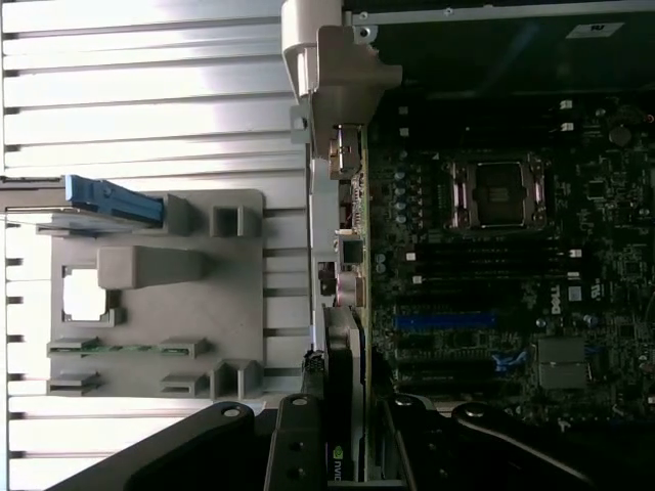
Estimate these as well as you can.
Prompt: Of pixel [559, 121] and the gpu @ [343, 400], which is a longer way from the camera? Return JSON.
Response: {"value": "pixel [559, 121]"}

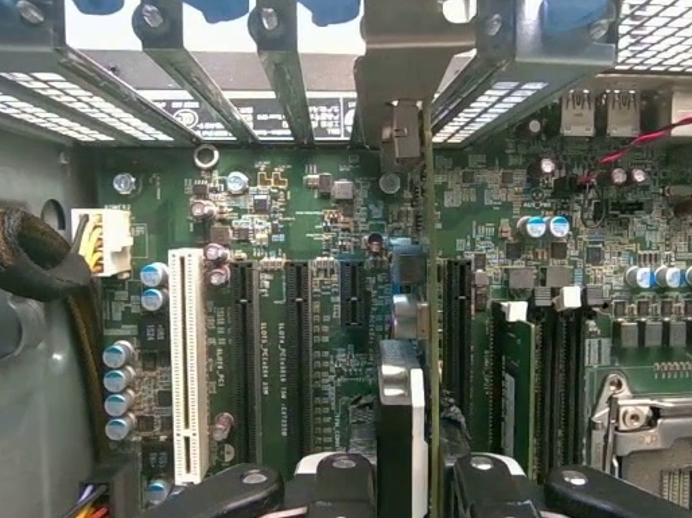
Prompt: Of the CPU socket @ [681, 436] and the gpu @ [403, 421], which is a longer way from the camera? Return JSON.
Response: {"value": "CPU socket"}

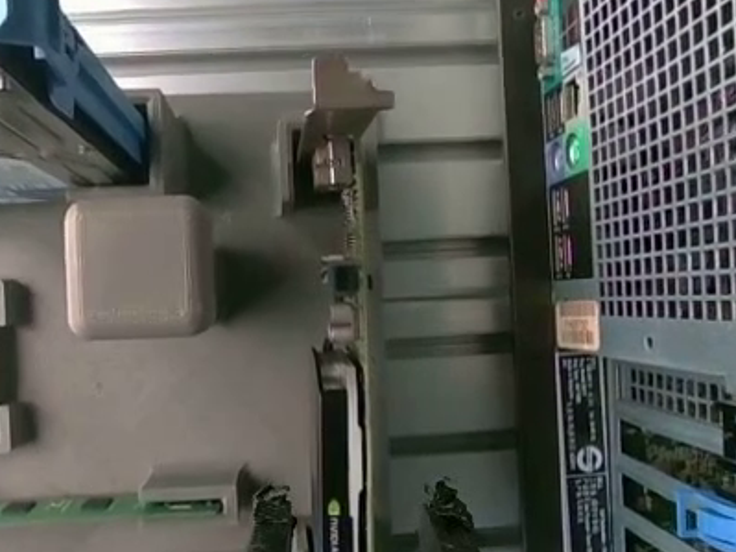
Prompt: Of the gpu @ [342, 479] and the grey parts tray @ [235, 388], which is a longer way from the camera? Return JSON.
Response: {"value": "grey parts tray"}

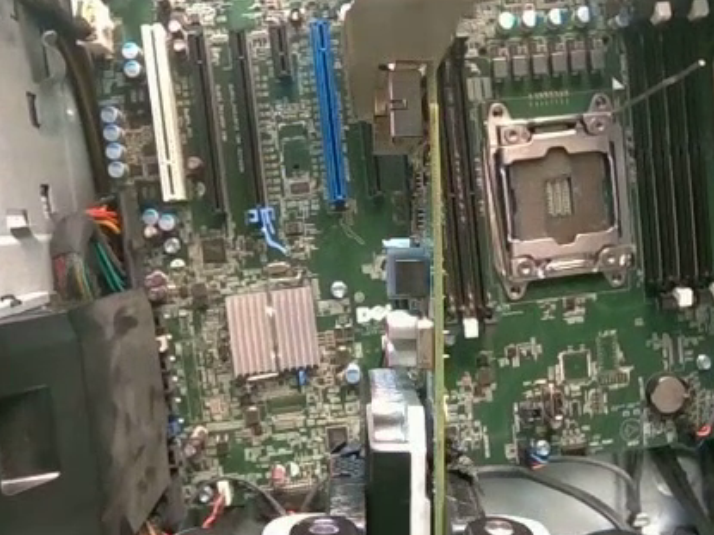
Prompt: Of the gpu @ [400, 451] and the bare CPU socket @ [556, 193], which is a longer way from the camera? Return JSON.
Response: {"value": "bare CPU socket"}

